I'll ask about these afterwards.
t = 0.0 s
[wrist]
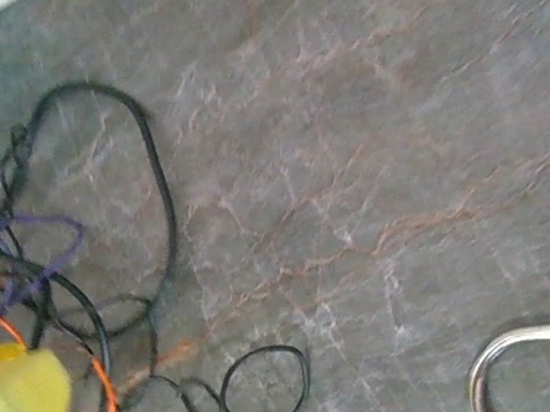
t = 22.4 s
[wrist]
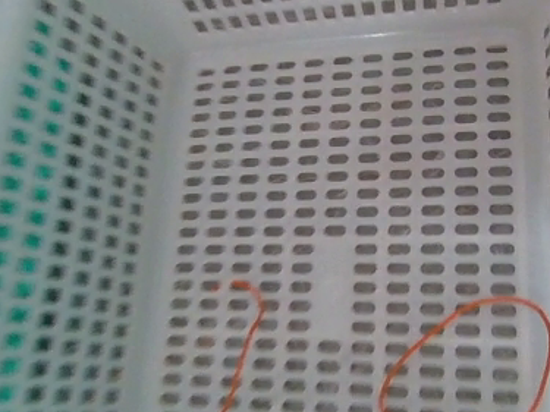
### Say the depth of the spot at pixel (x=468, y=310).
252 millimeters.

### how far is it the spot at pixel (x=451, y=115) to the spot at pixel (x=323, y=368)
139 millimeters.

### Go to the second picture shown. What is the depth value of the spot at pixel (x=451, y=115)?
283 millimeters.

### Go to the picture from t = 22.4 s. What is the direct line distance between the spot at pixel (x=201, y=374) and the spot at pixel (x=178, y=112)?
145 millimeters.

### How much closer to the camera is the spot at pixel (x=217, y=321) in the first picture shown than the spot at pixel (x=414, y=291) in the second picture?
62 millimeters.

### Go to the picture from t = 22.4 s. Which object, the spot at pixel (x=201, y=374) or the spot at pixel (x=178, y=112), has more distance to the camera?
The spot at pixel (x=178, y=112).

